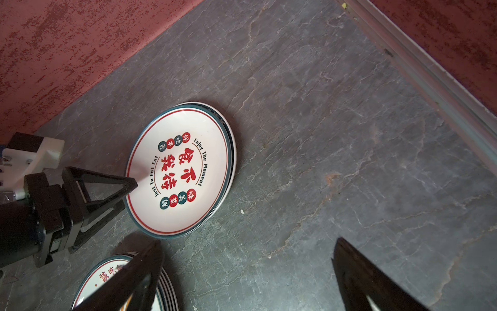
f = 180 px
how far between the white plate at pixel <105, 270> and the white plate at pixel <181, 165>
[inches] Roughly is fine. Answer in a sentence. From the white plate at pixel <105, 270> to the white plate at pixel <181, 165> it is 7 inches.
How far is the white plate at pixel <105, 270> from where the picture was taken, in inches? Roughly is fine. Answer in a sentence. From where the picture was taken, the white plate at pixel <105, 270> is about 10 inches away.
